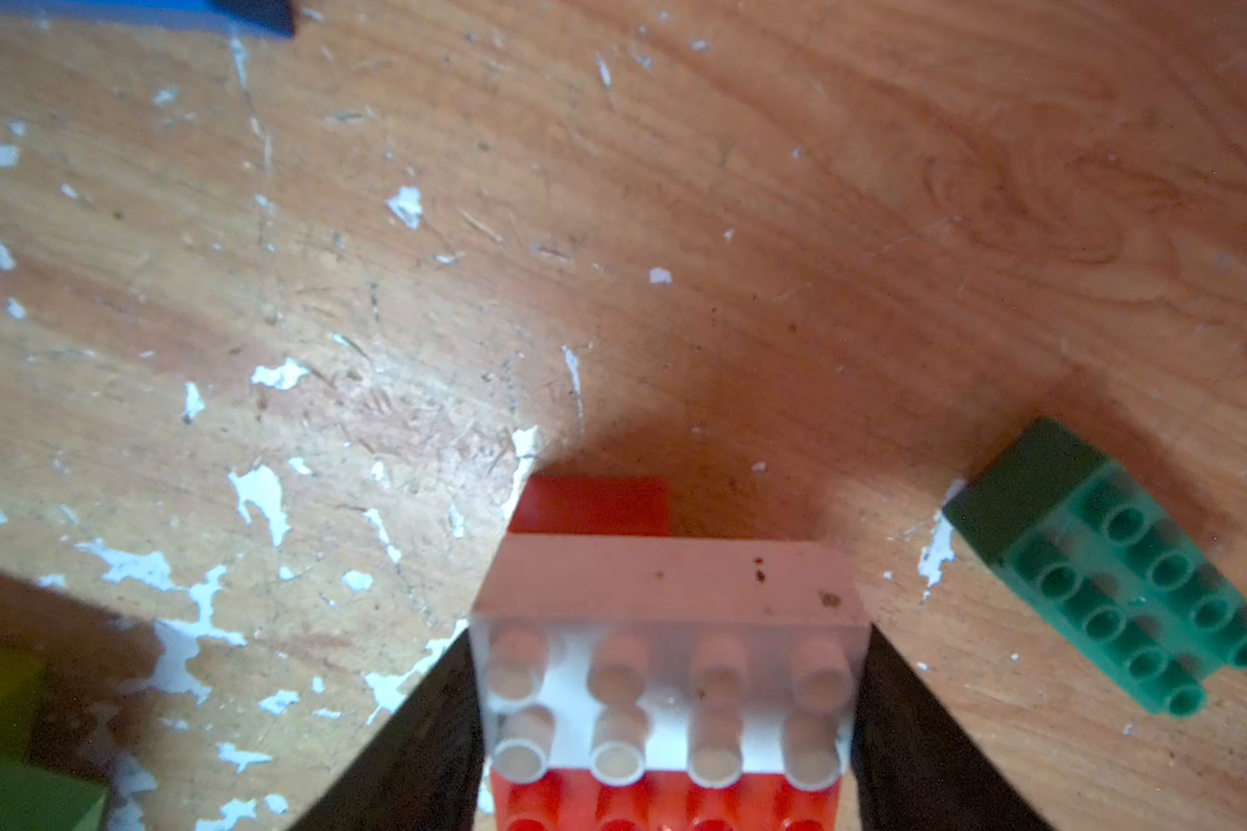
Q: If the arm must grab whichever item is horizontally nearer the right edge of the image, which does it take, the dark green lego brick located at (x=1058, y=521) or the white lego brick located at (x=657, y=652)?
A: The dark green lego brick.
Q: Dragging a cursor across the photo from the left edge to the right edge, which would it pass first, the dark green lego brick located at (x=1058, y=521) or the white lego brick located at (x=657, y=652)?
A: The white lego brick.
